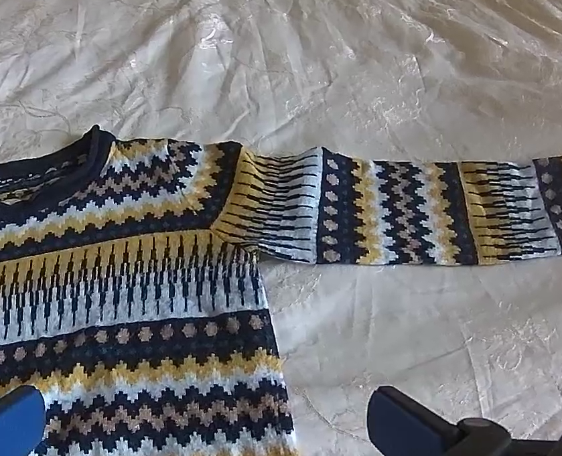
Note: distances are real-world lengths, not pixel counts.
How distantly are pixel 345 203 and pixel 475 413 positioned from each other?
22.1 centimetres

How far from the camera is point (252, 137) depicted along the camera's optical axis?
1.717 ft

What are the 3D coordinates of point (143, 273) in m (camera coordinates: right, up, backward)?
(-0.114, -0.037, -0.402)

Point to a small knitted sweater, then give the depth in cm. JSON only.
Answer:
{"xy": [69, 320], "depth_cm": 36.8}

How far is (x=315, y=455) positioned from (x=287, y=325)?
0.354 feet

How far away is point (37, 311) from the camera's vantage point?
1.209ft

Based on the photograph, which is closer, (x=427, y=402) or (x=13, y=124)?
(x=427, y=402)

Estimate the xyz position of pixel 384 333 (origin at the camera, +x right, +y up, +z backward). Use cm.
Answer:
(8.4, -8.2, -38.6)

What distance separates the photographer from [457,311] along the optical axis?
1.303ft

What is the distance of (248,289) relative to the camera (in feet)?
1.29

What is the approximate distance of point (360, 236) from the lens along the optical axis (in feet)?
1.44

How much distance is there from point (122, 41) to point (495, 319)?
586 mm

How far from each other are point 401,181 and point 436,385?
209 mm

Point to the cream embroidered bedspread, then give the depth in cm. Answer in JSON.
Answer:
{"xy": [238, 25], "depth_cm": 68.2}

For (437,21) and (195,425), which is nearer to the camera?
(195,425)

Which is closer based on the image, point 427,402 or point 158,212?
point 427,402

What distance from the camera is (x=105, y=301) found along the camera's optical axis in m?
0.38

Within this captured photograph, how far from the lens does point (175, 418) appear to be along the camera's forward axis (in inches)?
12.71

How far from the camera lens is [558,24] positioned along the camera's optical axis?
73.2 centimetres
